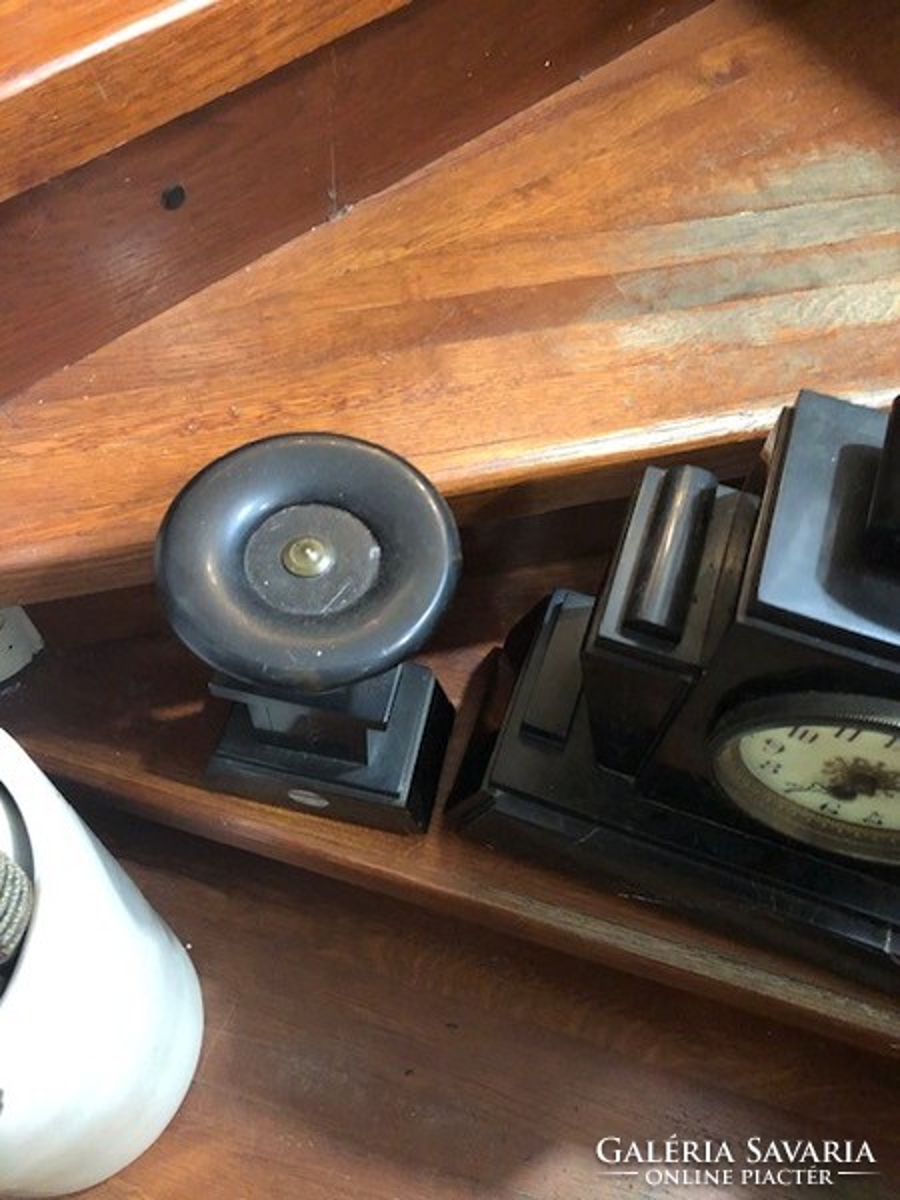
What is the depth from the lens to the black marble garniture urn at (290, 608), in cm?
56.9
